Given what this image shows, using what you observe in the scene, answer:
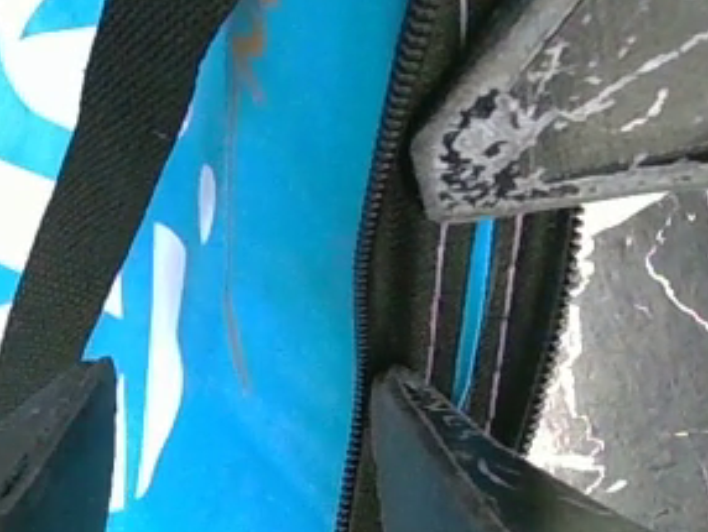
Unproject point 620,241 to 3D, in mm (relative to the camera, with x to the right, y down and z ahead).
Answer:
(83, -8, 313)

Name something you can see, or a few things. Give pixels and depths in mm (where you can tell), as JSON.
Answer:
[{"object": "black strap", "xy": [154, 3]}, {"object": "zipper", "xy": [392, 152], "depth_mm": 117}]

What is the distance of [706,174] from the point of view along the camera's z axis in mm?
110

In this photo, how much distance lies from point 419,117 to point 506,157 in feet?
0.037

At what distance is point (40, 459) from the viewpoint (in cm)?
9.8

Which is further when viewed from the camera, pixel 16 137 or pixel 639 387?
pixel 639 387

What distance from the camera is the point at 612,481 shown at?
329 mm

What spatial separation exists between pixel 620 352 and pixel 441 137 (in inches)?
8.94

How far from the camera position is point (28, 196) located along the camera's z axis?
283 millimetres

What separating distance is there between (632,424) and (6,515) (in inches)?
10.75

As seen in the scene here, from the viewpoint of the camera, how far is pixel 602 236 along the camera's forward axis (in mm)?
312

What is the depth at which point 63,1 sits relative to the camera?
0.901 ft

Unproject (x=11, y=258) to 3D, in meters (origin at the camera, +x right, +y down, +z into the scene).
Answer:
(-0.103, -0.002, 0.283)

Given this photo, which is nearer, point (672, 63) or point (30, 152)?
point (672, 63)

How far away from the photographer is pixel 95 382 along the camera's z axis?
12.9cm

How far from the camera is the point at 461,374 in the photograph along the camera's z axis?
0.152 meters
